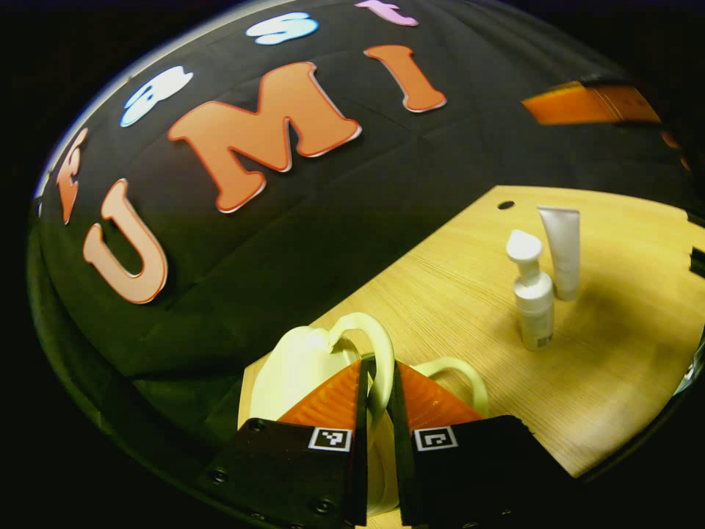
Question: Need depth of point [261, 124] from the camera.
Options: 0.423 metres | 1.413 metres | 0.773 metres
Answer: 0.423 metres

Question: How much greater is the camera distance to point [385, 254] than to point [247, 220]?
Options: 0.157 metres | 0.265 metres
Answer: 0.157 metres

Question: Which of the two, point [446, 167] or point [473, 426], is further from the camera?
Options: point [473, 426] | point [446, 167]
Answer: point [446, 167]

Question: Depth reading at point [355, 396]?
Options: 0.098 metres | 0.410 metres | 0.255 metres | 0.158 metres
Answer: 0.098 metres

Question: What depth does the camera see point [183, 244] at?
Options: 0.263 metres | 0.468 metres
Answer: 0.468 metres

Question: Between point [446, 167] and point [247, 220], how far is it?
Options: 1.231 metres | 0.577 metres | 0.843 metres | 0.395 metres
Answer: 0.577 metres

